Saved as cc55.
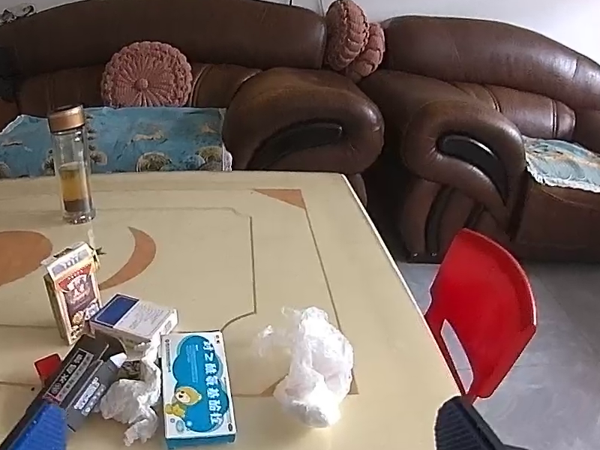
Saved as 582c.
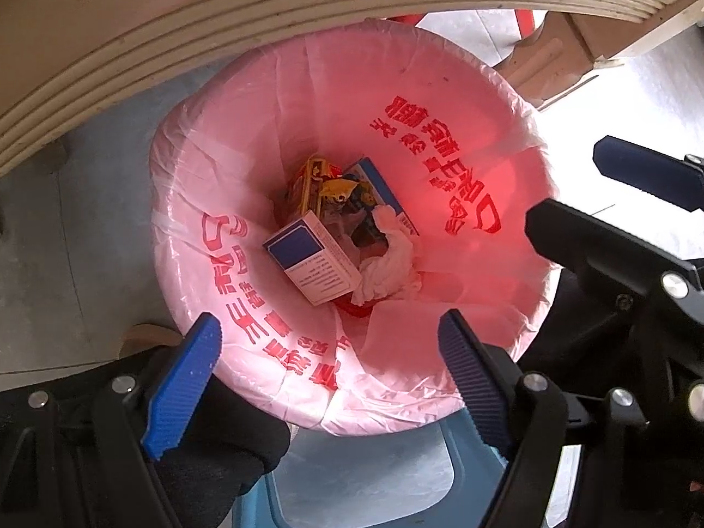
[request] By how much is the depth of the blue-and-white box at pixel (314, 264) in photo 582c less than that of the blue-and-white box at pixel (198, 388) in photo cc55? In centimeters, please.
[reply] 9.0 cm.
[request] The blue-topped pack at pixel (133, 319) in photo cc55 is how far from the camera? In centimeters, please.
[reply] About 51.4 cm.
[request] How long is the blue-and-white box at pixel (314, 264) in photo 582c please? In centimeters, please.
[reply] About 8.9 cm.
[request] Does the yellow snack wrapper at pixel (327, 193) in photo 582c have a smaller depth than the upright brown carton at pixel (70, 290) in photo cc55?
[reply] Yes.
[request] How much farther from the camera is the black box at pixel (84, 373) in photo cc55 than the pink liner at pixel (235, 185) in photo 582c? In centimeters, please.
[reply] 14.3 cm.
